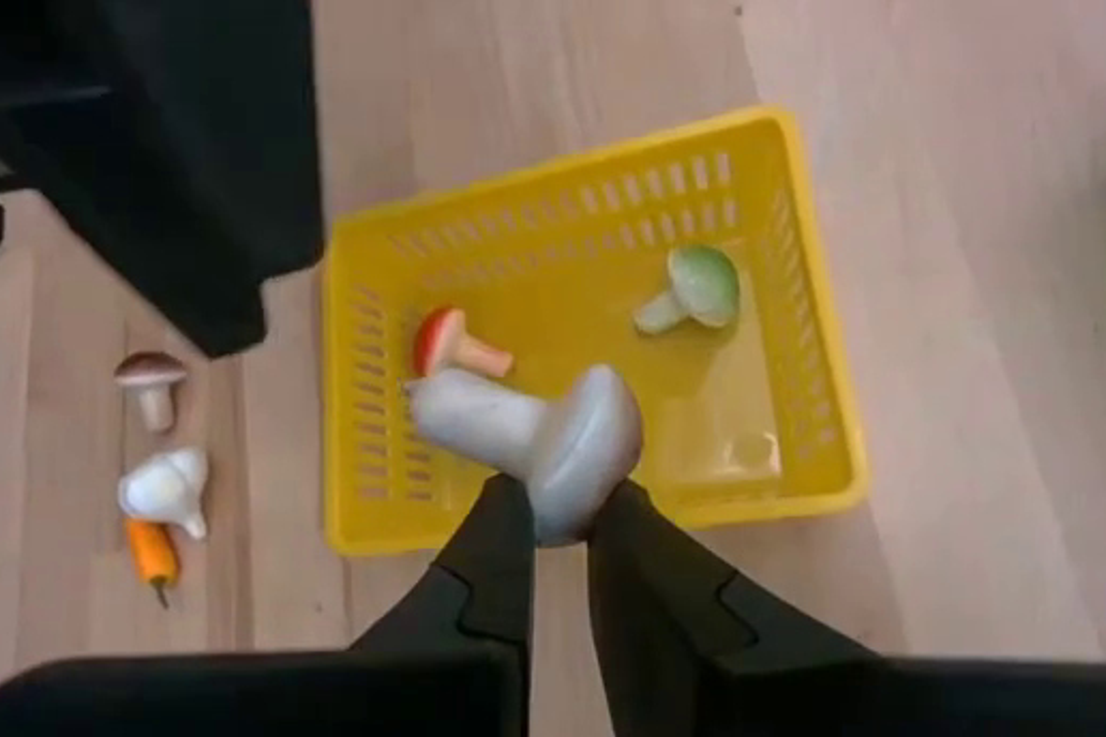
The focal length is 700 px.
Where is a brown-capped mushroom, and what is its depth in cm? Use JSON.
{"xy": [148, 373], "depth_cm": 30.3}
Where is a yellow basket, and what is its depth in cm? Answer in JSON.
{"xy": [534, 247], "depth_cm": 24.7}
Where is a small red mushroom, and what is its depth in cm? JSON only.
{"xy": [444, 346], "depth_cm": 24.8}
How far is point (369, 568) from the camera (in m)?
0.271
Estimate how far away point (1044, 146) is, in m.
0.217
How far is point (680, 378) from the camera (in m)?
0.240
